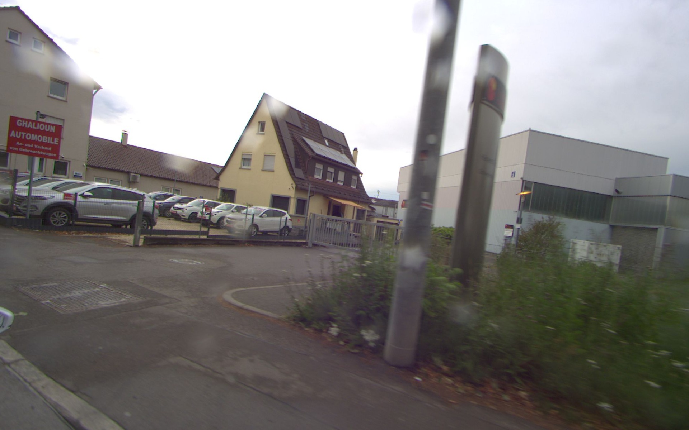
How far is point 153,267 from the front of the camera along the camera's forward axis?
23.5ft

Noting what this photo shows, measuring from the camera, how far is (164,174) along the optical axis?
37887 millimetres

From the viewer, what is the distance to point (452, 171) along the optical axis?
164 feet

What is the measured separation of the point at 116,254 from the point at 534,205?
36696mm

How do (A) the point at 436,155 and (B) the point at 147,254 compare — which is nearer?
(A) the point at 436,155

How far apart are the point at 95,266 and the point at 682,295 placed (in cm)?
890

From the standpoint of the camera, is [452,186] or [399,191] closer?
[452,186]

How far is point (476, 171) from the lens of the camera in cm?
489

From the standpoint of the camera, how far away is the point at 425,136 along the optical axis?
3.42 m

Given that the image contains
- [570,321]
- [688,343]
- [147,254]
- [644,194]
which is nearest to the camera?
[688,343]

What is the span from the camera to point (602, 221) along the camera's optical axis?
1458 inches

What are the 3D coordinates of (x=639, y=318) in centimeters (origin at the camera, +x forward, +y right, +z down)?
(413, 342, 106)

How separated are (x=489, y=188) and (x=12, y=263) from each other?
812cm

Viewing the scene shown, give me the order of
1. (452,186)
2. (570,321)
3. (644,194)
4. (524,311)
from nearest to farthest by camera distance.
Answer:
(570,321) → (524,311) → (644,194) → (452,186)

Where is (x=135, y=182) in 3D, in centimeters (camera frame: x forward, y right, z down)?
(3474, -2071, -398)

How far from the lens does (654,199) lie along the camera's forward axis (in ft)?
109

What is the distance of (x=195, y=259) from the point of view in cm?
912

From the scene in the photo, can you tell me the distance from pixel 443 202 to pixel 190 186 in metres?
33.6

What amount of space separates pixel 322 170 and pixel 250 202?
6.59 metres

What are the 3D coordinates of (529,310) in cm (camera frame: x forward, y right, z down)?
(411, 213, 96)

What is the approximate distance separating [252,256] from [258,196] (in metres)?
18.2

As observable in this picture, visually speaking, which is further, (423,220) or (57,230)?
(57,230)

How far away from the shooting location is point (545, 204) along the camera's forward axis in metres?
35.8
